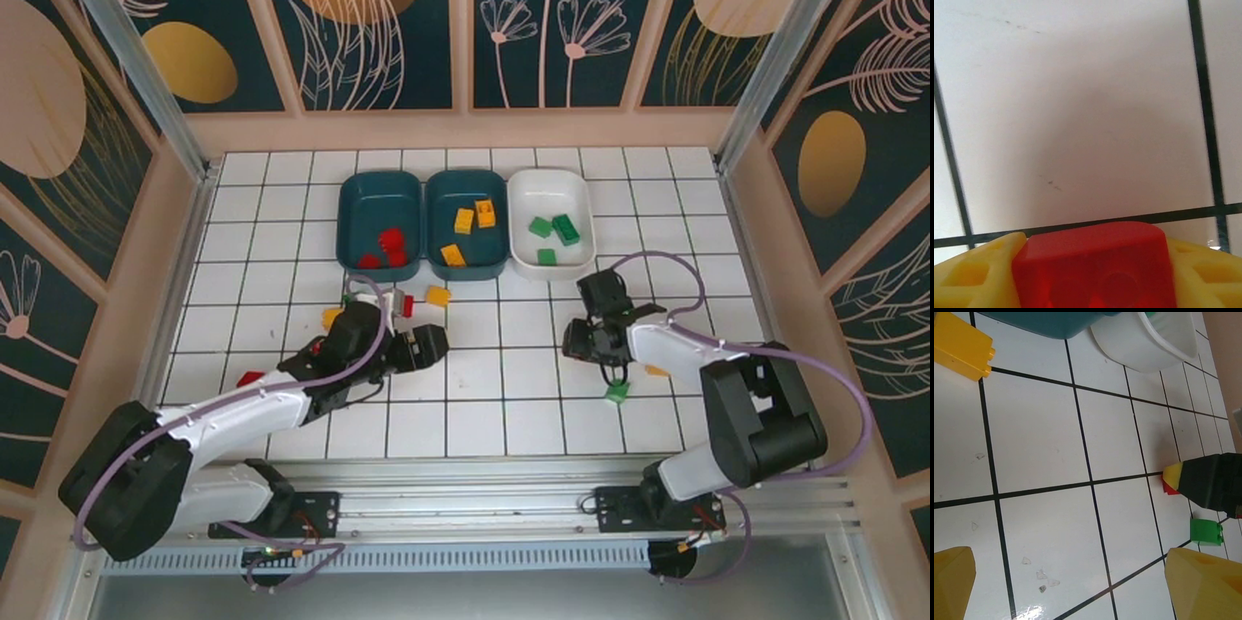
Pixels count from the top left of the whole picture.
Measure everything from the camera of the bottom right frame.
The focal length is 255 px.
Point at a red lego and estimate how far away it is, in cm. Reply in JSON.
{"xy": [1171, 490], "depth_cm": 32.8}
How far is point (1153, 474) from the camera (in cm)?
32.4
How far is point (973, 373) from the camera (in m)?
0.179
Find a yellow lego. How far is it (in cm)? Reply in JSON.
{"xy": [960, 345], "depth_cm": 16.8}
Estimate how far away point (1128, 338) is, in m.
0.261
